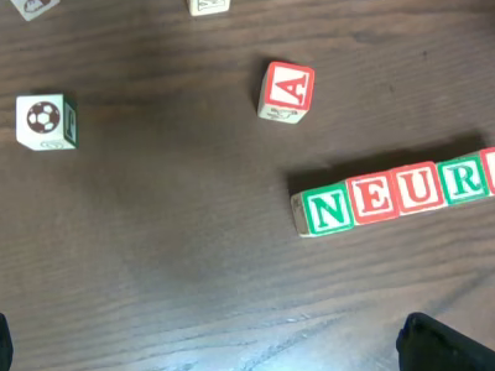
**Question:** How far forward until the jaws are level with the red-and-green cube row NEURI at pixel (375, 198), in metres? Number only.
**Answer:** 0.158

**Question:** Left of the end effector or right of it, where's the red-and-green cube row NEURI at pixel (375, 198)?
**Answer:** right

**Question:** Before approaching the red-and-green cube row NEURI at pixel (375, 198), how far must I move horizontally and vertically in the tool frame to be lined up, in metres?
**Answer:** right by 0.112, then down by 0.041

